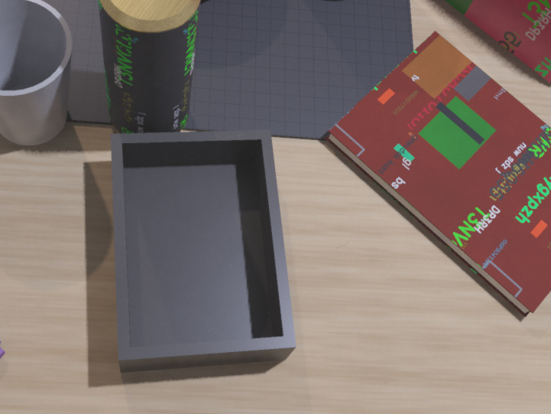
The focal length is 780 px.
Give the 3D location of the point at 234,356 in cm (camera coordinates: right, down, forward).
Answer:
(-2.3, 8.5, 44.4)

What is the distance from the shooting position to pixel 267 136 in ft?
1.595

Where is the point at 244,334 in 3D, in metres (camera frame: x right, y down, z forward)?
(-0.019, 0.078, 0.471)

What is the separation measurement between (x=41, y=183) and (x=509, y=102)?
0.325 metres

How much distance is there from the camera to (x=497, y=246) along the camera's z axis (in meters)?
0.508

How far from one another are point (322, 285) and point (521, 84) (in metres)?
0.223

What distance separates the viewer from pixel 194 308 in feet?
1.551

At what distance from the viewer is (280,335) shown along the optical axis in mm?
448

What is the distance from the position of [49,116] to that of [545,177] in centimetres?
32.9

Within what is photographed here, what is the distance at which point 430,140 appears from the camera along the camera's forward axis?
20.88 inches

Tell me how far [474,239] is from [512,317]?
0.184ft

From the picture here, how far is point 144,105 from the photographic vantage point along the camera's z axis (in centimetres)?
45.7

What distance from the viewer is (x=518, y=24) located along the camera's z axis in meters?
0.559

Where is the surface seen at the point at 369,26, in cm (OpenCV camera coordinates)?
(6.9, -13.3, 57.3)

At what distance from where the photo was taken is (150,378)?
456 mm

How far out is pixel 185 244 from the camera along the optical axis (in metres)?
0.487

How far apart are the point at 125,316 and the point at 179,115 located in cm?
13.3

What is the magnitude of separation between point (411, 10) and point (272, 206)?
0.217 meters
